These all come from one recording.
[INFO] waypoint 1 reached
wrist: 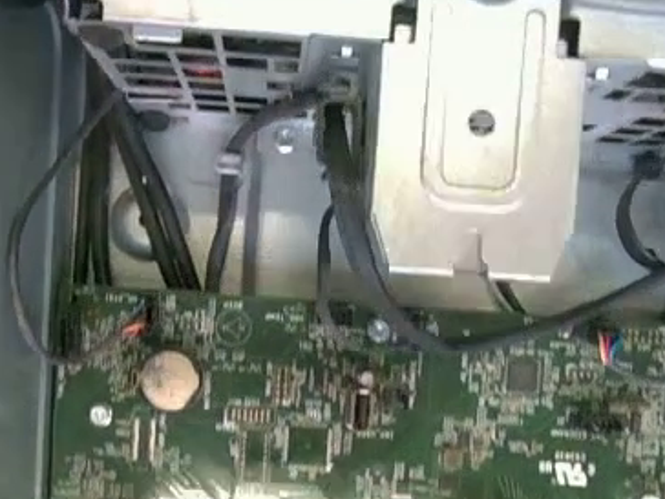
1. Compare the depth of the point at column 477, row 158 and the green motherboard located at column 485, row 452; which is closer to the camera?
point at column 477, row 158
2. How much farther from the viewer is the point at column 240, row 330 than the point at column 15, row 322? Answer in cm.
3.8
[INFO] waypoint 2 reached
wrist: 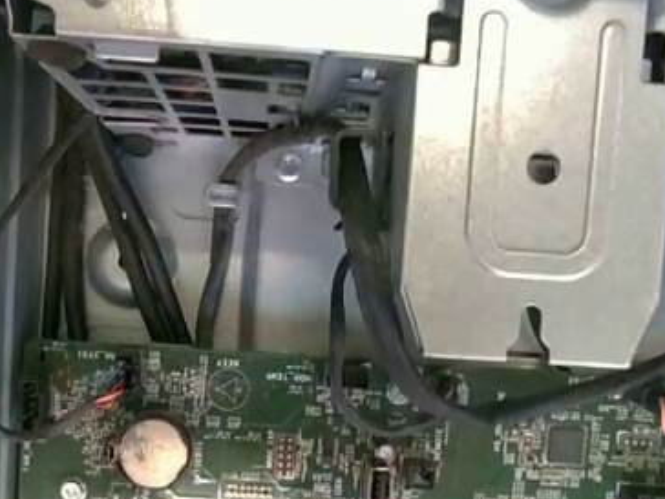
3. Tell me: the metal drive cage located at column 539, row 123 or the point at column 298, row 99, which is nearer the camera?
metal drive cage located at column 539, row 123
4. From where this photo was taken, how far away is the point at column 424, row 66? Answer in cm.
13.5
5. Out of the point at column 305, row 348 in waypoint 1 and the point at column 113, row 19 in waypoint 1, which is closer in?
point at column 113, row 19 in waypoint 1
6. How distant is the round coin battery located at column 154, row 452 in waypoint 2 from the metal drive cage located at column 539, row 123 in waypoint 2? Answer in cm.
13.7
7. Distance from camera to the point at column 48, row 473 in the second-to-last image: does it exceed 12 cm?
yep
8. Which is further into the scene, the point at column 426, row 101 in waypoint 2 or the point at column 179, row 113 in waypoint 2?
point at column 179, row 113 in waypoint 2
